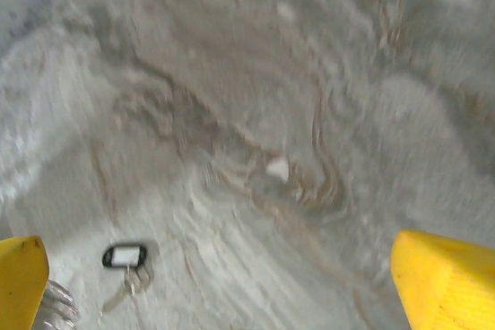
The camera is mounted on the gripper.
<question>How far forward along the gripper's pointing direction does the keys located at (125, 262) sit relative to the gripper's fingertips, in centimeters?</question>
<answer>16.0 centimeters</answer>
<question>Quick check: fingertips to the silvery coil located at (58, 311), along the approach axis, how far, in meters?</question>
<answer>0.145 meters</answer>
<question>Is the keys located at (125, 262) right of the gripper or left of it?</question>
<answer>left</answer>
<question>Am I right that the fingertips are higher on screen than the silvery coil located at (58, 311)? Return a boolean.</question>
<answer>true</answer>
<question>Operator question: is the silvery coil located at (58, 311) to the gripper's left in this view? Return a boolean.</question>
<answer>true</answer>
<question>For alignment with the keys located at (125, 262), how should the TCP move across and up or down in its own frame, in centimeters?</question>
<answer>8.1 centimeters left, then 18.0 centimeters down</answer>
